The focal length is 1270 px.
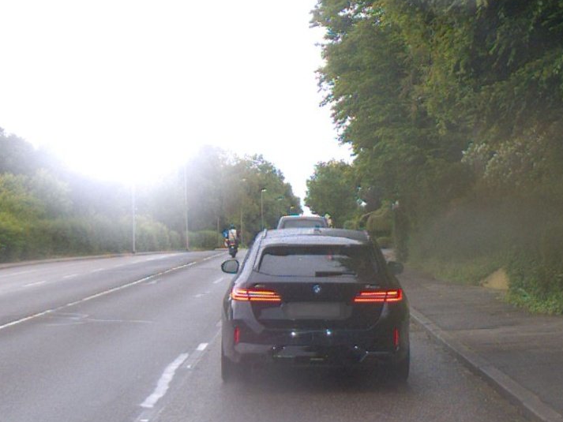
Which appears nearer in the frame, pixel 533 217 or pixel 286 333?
pixel 286 333

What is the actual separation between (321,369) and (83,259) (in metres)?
67.1

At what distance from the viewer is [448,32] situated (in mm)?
14325

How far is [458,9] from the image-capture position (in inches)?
556

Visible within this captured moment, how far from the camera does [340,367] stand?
38.3 feet

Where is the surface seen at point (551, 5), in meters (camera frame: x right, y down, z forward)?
(2.74, -1.99, 12.84)

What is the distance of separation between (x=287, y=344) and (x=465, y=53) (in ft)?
13.3

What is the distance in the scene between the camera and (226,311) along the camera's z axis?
11.7m

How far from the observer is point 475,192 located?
36.7 metres

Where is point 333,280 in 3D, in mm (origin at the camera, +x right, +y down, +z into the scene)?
(480, 615, 11769)

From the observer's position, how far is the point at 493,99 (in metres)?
13.7

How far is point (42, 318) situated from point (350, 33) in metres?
23.1

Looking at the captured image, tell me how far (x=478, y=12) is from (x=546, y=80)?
3.52 feet

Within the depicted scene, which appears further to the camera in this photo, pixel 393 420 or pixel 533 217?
pixel 533 217

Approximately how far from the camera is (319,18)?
127ft

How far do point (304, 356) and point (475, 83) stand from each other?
15.9ft

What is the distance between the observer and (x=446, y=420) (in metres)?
10.3

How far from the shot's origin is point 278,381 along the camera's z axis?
11.6m

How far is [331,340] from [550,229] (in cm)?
1033

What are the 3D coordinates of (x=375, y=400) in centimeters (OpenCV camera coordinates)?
(86, 165, 1161)
